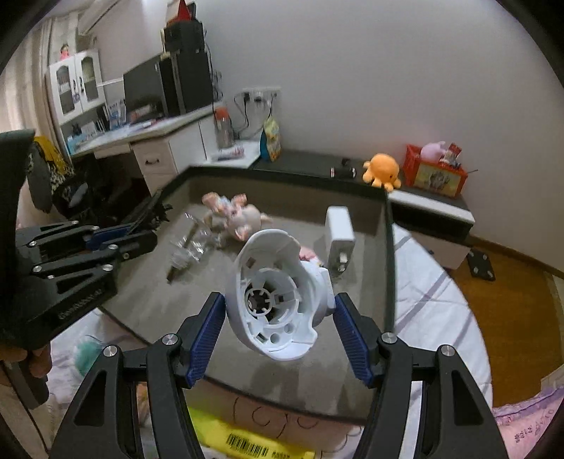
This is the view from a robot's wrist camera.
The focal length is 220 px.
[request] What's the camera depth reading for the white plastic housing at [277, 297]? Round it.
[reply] 12 centimetres
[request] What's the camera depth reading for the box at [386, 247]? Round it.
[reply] 18 centimetres
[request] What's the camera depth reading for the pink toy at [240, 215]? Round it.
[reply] 22 centimetres
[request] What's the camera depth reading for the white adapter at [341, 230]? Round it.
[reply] 20 centimetres
